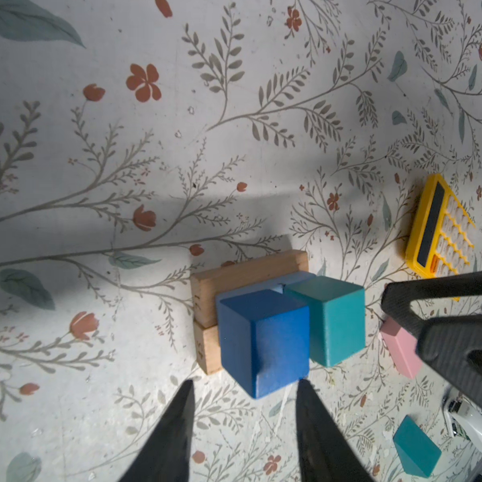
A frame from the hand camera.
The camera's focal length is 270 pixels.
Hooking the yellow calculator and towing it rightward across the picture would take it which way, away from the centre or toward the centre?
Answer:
away from the centre
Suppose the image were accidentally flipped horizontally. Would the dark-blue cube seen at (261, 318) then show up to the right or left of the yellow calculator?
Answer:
right
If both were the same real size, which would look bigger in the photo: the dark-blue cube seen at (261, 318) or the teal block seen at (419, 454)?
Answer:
the dark-blue cube
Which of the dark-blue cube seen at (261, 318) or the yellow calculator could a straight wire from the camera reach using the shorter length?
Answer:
the dark-blue cube
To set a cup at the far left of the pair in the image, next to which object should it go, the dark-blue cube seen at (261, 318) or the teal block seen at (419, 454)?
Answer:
the dark-blue cube
